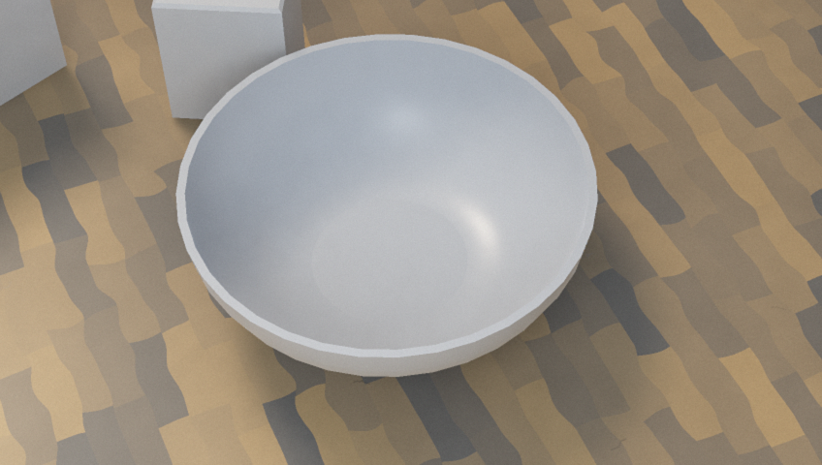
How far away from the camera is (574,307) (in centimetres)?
57.2

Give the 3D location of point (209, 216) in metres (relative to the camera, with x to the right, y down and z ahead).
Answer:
(-0.071, -0.006, 0.565)

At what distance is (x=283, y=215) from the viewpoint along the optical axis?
0.590 meters

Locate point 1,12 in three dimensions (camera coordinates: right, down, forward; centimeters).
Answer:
(-15.6, -8.4, 60.7)

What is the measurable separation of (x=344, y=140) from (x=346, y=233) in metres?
0.038

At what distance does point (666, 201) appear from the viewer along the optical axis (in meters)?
0.602

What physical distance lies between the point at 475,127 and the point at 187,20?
0.114 m

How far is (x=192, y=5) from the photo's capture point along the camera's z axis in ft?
1.911

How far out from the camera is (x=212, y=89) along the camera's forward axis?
61.5 centimetres

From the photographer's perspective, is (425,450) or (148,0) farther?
(148,0)

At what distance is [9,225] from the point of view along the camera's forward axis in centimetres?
59.9

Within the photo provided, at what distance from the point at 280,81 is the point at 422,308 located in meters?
0.100

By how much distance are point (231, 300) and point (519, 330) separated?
9.4cm

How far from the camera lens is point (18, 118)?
633 mm

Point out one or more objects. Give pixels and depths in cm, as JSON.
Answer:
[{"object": "block", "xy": [220, 46], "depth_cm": 59.6}]

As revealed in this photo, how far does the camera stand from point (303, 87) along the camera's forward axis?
59.4 cm

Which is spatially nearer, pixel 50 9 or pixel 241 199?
pixel 241 199

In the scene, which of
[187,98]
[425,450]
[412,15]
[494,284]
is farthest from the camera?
[412,15]
